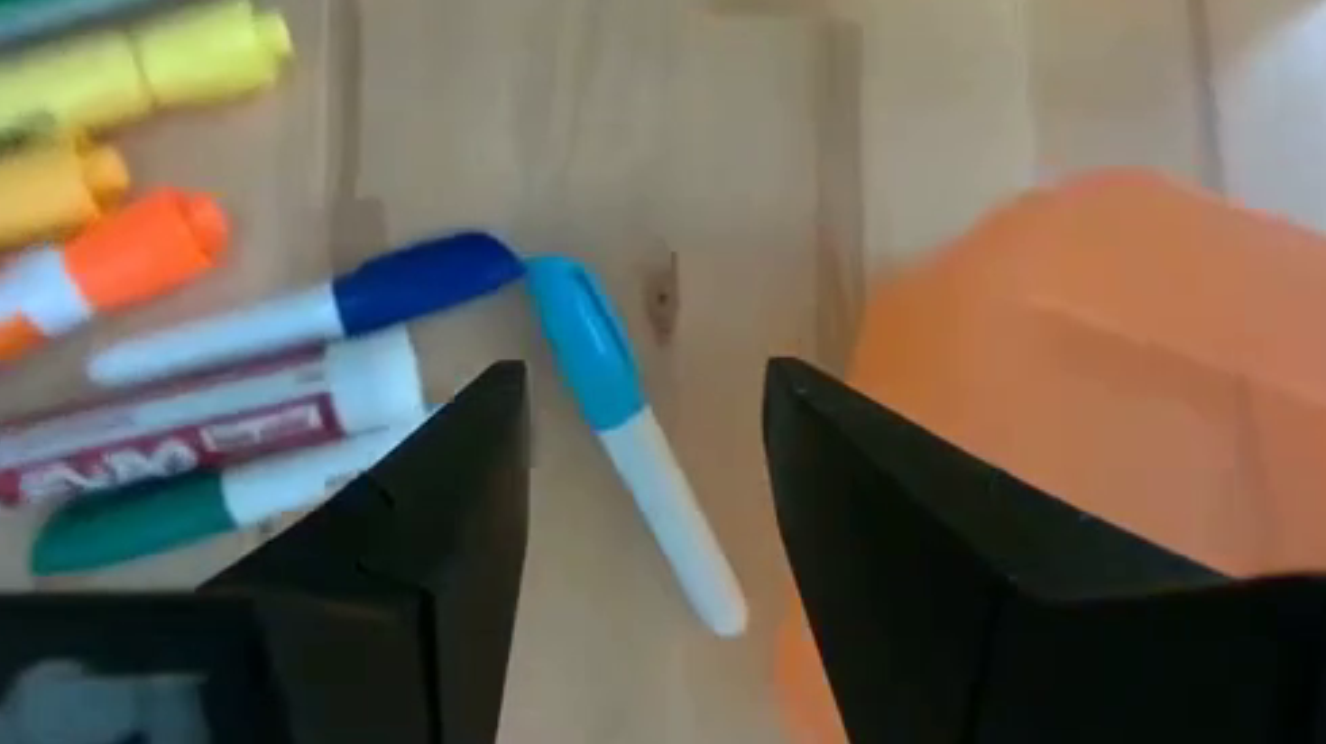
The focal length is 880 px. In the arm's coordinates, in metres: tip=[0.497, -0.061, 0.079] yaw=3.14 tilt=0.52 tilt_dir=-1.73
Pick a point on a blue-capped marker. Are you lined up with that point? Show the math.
Blue-capped marker: at (580, 326)
Where the gripper would land: (601, 406)
Gap right in the picture ≈ -0.005 m
Gap up in the picture ≈ 0.017 m
Picture right, in the arm's axes = (cos(yaw), sin(yaw)) = (cos(3.14), sin(3.14)) = (-1.000, 0.002)
Picture up, in the arm's axes = (-sin(yaw), cos(yaw)) = (-0.002, -1.000)
Move = gap right × picture right + gap up × picture up = -0.005 × (-1.000, 0.002) + 0.017 × (-0.002, -1.000) = (0.005, -0.017) m
Goal = tip + move = (0.497, -0.061) + (0.005, -0.017) = (0.502, -0.078) m
Length of the move = √(0.005² + (-0.017)²) = 0.018 m
Lined up (within 0.02 m)? 0.018 < 0.02, so yes
